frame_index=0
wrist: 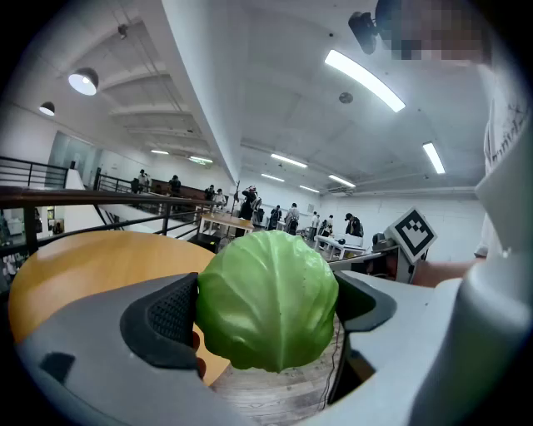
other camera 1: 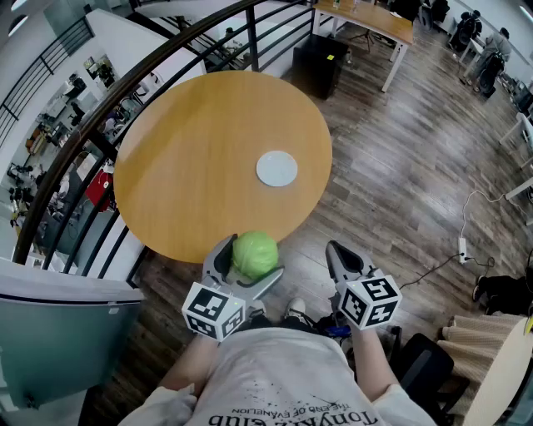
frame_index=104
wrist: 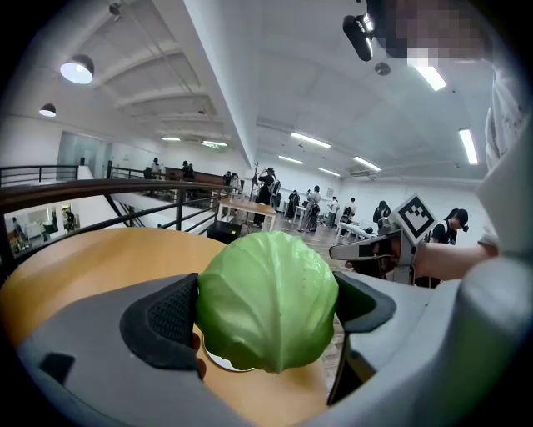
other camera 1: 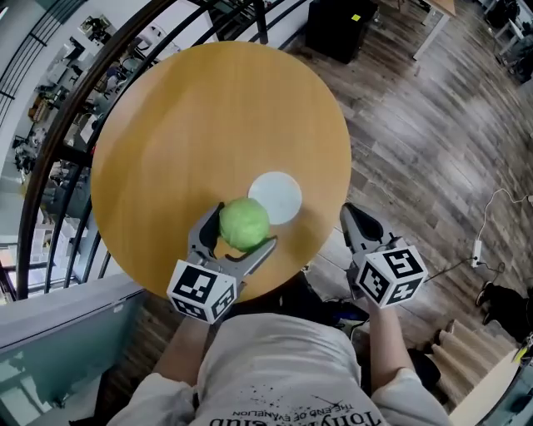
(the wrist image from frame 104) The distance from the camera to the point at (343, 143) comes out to 3.90m.
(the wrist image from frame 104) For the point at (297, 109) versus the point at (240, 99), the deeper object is the point at (297, 109).
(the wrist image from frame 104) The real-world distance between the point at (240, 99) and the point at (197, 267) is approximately 2.61m.
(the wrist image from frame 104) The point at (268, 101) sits 2.87m from the camera.
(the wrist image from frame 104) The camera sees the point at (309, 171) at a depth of 6.10m.
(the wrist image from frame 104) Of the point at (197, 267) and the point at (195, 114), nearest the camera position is the point at (197, 267).
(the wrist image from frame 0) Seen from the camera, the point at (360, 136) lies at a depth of 2.56m.
